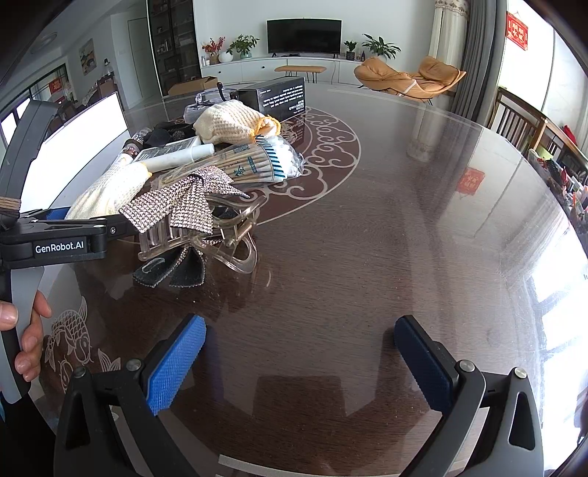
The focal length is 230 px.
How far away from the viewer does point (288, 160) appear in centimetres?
17.4

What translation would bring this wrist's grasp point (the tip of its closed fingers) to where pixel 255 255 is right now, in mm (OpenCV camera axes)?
(-27, -35, 8)

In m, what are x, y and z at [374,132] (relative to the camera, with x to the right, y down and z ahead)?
(0.101, -0.159, 0.258)

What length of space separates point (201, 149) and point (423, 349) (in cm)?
24.3

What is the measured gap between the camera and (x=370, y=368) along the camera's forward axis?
10.0 centimetres

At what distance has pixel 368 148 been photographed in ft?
0.747

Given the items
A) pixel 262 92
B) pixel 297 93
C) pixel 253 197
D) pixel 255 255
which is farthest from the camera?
pixel 297 93

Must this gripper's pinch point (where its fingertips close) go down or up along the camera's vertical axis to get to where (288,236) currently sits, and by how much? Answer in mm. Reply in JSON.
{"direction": "up", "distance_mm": 47}

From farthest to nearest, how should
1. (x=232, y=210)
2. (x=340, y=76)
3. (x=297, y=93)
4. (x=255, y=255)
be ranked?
(x=340, y=76) → (x=297, y=93) → (x=255, y=255) → (x=232, y=210)

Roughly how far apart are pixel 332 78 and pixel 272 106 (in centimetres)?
256.7

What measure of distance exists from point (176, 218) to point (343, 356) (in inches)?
4.10

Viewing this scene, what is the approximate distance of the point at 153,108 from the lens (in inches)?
16.75

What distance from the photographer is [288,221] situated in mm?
158

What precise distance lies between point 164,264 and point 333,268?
0.325 ft

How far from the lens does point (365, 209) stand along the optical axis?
0.546ft

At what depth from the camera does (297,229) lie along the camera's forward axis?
0.154m

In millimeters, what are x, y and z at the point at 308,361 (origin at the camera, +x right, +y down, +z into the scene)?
(5, 55, 103)

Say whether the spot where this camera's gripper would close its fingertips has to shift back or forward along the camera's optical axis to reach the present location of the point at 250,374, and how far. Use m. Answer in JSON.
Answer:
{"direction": "back", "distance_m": 0.030}

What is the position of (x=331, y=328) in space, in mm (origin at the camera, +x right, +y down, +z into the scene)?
(17, 40, 114)

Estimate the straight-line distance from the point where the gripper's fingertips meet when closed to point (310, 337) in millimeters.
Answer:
20

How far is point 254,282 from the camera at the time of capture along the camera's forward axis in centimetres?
13.0

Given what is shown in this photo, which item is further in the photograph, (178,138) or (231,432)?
(178,138)

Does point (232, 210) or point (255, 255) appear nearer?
point (232, 210)

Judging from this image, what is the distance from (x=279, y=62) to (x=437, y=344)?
2.956 m

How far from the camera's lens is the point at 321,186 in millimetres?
181

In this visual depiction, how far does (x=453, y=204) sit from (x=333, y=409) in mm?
198

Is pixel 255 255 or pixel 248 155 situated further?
pixel 248 155
